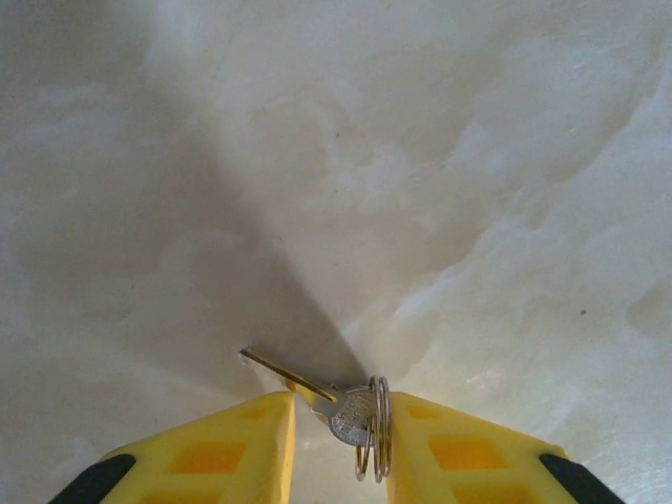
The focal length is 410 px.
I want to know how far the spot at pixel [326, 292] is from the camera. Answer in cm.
9.1 centimetres

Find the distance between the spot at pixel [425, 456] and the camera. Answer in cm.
6.4 centimetres

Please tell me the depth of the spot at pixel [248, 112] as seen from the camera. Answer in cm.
8.4 centimetres

